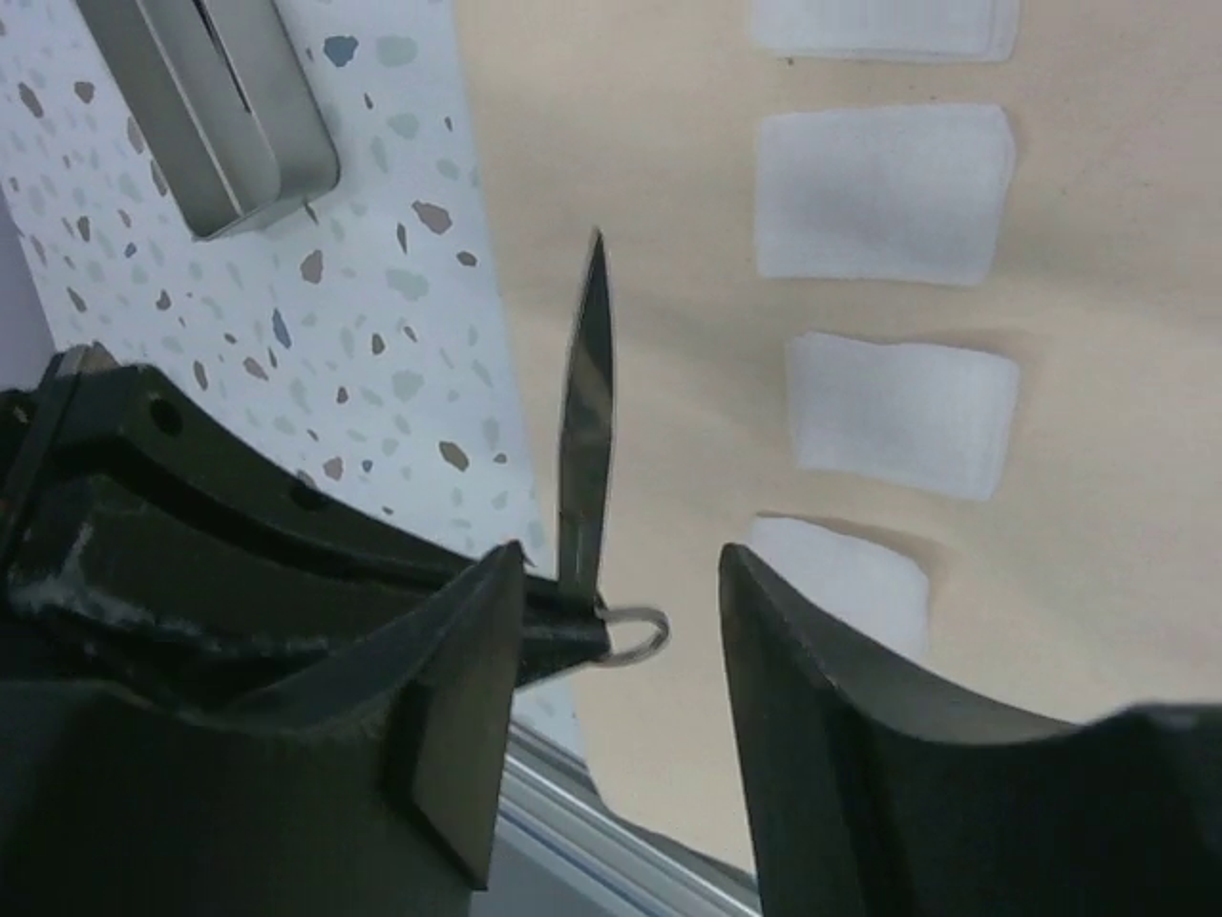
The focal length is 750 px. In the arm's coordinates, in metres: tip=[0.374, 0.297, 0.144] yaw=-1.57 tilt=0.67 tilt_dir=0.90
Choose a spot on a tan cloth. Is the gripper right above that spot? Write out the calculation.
Tan cloth: pixel (621, 109)
Where the gripper would land: (827, 372)
Error right in the picture: about -0.077 m
Error up in the picture: about 0.076 m
Picture right, in the arm's axes = (cos(yaw), sin(yaw)) = (cos(-1.57), sin(-1.57)) = (0.001, -1.000)
Picture up, in the arm's axes = (-sin(yaw), cos(yaw)) = (1.000, 0.001)
Move = error right * picture right + error up * picture up = -0.077 * (0.001, -1.000) + 0.076 * (1.000, 0.001) = (0.076, 0.077) m
Target = tip + move = (0.374, 0.297) + (0.076, 0.077) = (0.450, 0.374) m
Distance to move = sqrt(0.076^2 + 0.077^2) = 0.108 m
Lined up (within 0.02 m)? 0.108 >= 0.02, so no
